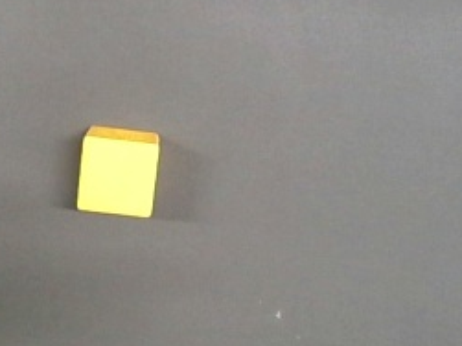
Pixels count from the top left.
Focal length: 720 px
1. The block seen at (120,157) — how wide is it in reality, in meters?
About 0.048 meters, judging by the image.
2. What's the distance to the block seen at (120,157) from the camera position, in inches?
The camera is 18.3 inches from the block seen at (120,157).
